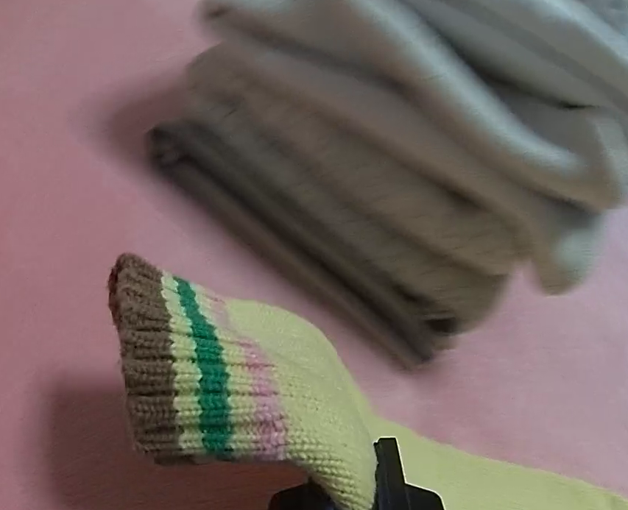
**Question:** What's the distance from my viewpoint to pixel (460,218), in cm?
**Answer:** 20.3 centimeters, roughly.

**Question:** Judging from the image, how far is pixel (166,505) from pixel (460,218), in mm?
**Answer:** It comes to 171 millimeters.

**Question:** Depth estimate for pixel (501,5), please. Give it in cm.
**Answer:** It's 16.2 centimeters away.

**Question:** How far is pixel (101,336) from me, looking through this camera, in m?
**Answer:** 0.161 meters.

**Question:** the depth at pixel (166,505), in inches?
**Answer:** Approximately 5.0 inches.

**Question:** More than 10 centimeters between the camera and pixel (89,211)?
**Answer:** yep

